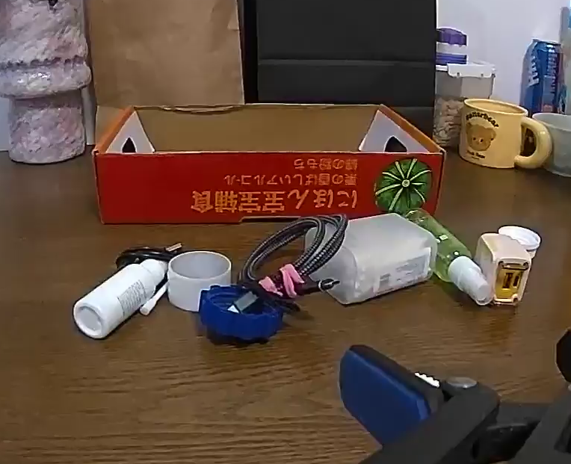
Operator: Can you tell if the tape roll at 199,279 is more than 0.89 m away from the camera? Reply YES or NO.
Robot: NO
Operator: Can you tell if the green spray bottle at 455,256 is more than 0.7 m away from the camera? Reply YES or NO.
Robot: NO
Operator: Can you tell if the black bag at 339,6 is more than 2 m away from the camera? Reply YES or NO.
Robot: NO
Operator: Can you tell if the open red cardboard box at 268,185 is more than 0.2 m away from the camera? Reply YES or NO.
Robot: YES
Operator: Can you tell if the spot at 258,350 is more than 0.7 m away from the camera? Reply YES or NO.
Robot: NO
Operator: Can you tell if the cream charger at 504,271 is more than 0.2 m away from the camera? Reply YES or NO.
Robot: YES
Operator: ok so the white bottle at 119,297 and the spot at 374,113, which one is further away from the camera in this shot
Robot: The spot at 374,113.
